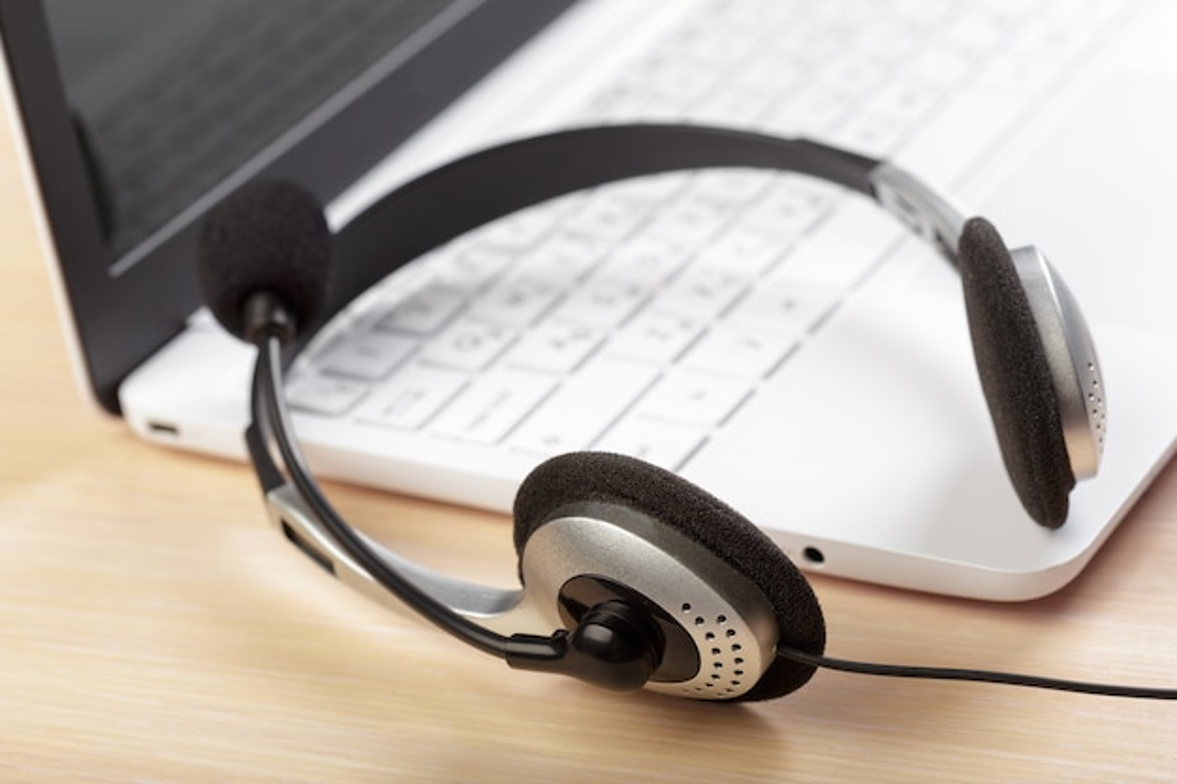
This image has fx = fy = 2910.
Operator: What's the distance to the headset from the camera position? Roughly is fine.
Robot: I'd estimate 49cm.
Operator: What's the distance to the microphone from the camera position? Roughly is fine.
Robot: I'd estimate 58cm.
Operator: What's the distance to the silver ear cup housing at pixel 664,585 from the camera position? Roughly is fine.
Robot: I'd estimate 49cm.
Operator: What's the distance to the headset ear cup at pixel 1014,373 from the camera position? Roughly is fine.
Robot: I'd estimate 51cm.
Operator: What's the distance to pixel 282,487 from the camera position? Roughly is fine.
Robot: I'd estimate 55cm.
Operator: What's the distance to pixel 0,155 from the camera position? Roughly is fine.
Robot: I'd estimate 76cm.
Operator: ok so pixel 512,27 and pixel 1168,348, which one is further away from the camera in this shot
Robot: Pixel 512,27.
Operator: Estimate the distance that separates the microphone at pixel 266,260 and the headset at pixel 636,516. Roughly is fine.
Robot: Looks like 13cm.
